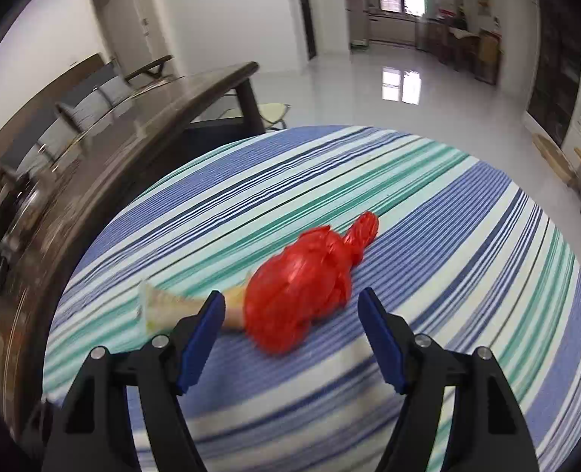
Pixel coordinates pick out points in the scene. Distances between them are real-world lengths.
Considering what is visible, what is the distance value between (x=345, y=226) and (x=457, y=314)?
0.112m

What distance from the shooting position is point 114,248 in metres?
0.207

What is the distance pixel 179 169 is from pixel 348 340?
0.279 meters

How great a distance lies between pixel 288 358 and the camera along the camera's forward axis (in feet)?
0.419

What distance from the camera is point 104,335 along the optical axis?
0.475ft

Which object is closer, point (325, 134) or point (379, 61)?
point (325, 134)

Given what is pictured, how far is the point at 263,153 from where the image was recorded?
26.1 centimetres

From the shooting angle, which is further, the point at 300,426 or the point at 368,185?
the point at 368,185

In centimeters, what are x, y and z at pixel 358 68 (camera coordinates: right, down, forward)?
(75.3, -183.8, 197.9)

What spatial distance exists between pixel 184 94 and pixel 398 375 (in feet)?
2.094

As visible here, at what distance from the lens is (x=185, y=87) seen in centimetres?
50.9

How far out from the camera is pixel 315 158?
0.241 meters

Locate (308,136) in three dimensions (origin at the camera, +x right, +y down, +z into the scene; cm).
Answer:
(2.2, -12.5, 27.2)

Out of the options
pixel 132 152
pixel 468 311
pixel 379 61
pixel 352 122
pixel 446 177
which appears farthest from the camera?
pixel 379 61

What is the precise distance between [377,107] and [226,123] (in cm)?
113.8

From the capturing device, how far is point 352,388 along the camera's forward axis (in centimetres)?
11.0

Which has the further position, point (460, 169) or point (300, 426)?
point (460, 169)

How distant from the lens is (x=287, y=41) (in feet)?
5.329

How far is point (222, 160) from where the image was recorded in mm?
268

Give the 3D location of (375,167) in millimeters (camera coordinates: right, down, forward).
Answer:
(88, -71, 221)

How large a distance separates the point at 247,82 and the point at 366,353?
0.686 metres

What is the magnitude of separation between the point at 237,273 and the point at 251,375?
0.076 metres

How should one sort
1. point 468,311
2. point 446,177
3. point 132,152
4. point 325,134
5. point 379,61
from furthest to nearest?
point 379,61
point 132,152
point 325,134
point 446,177
point 468,311
